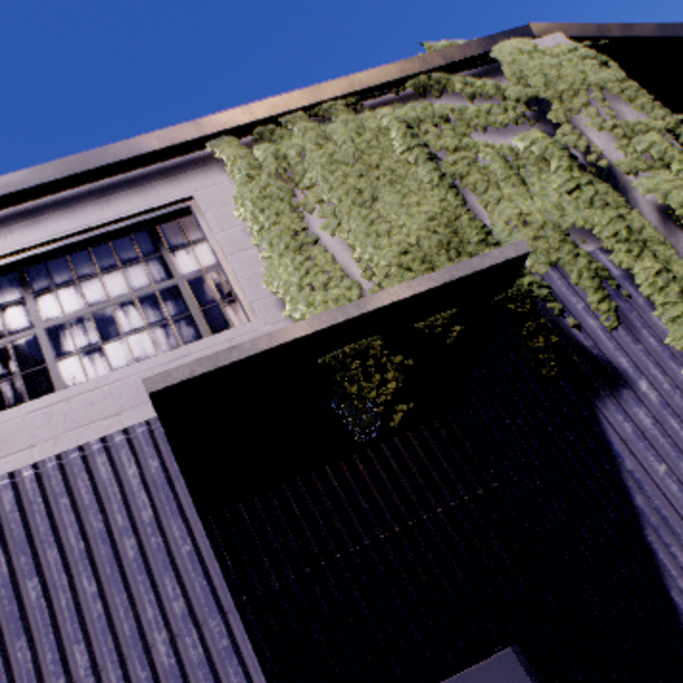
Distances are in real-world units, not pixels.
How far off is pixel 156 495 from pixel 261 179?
3037mm

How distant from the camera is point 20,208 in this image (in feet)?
18.1

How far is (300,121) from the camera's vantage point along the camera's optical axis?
6220 mm

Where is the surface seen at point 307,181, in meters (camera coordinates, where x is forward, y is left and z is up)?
(5.84, 0.33, 1.39)

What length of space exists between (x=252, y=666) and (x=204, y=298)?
9.86ft

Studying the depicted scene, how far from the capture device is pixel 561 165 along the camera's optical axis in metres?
6.00

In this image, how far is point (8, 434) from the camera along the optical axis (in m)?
4.24

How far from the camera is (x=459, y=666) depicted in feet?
17.4

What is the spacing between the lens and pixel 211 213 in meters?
5.61

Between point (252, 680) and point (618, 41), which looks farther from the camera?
point (618, 41)

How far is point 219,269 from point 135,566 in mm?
2682

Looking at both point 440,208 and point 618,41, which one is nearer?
point 440,208

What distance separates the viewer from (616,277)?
17.9ft

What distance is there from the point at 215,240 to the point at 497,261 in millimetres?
2373

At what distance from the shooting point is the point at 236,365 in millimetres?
4188

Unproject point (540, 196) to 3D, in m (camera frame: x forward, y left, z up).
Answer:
(5.87, -1.73, 1.23)

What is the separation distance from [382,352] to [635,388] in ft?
6.39

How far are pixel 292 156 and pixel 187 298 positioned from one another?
1.73 m

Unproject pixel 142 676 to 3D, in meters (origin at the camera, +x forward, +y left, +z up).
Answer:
(3.36, 1.21, -2.02)

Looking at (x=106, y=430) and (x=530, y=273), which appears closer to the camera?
(x=106, y=430)

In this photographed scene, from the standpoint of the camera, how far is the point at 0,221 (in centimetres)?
541

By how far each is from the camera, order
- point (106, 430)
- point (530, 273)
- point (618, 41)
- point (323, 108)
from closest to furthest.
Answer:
1. point (106, 430)
2. point (530, 273)
3. point (323, 108)
4. point (618, 41)

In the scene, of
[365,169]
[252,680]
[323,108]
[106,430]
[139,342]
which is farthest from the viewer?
[323,108]
